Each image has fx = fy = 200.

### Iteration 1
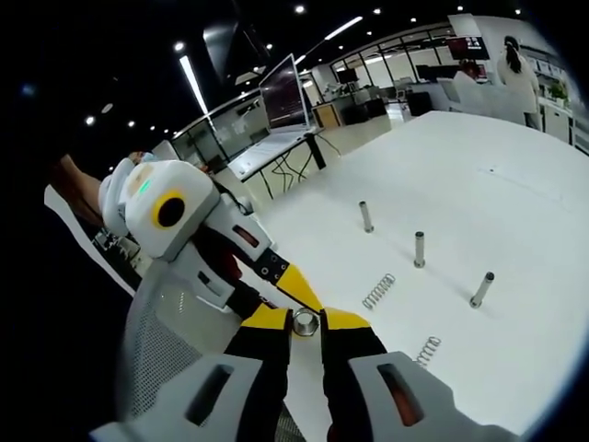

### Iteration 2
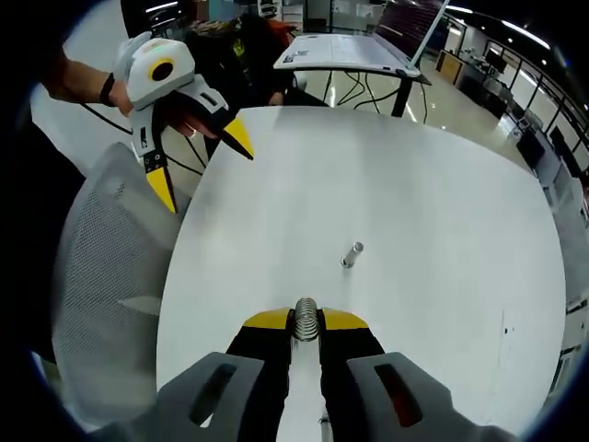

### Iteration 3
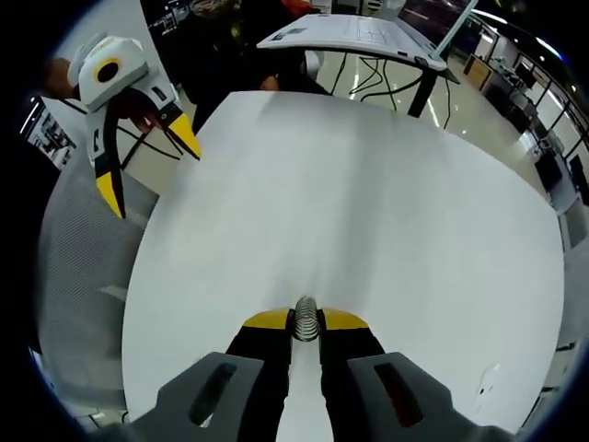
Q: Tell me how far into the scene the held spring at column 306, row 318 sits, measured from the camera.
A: Approx. 105 millimetres.
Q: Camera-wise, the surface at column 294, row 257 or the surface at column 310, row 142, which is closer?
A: The surface at column 294, row 257.
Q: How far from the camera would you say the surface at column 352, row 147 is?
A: Approx. 267 millimetres.
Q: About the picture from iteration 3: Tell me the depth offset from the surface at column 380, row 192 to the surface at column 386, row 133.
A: Approx. 42 millimetres.
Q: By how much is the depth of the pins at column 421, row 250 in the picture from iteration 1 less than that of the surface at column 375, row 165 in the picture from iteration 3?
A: 40 millimetres.
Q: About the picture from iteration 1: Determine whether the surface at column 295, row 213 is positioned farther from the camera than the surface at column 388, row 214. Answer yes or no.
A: Yes.
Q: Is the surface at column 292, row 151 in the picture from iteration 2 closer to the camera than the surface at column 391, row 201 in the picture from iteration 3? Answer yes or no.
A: No.
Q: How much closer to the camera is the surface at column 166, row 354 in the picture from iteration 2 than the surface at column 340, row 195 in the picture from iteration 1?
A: 287 millimetres.
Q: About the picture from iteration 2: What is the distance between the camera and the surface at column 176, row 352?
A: Approx. 185 millimetres.
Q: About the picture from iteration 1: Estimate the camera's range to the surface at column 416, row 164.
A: Approx. 436 millimetres.
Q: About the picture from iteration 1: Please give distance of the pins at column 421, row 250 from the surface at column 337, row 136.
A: Approx. 4132 millimetres.
